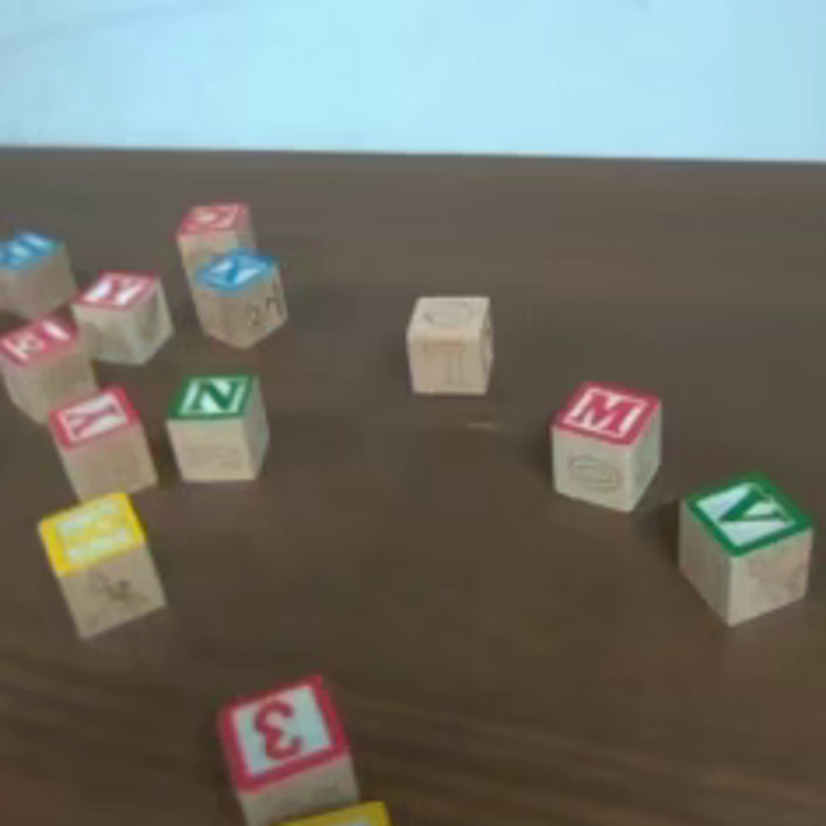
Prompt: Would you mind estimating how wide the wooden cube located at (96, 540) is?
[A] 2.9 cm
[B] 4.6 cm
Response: A

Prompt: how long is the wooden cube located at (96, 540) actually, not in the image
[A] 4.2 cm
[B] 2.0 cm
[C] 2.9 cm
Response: A

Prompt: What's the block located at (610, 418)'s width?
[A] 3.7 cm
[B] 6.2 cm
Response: A

